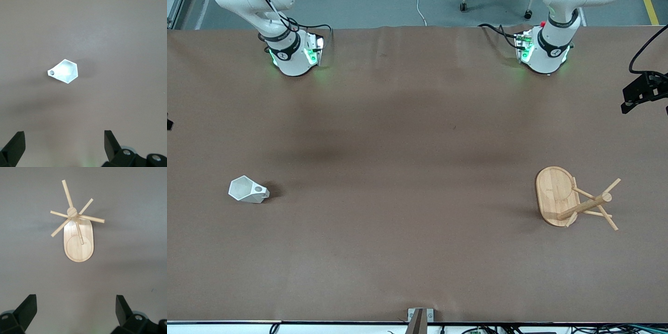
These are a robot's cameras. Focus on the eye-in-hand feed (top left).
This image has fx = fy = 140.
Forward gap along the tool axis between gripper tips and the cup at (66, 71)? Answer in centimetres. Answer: 38.3 centimeters.
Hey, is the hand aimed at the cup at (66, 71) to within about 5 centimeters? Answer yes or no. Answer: No.
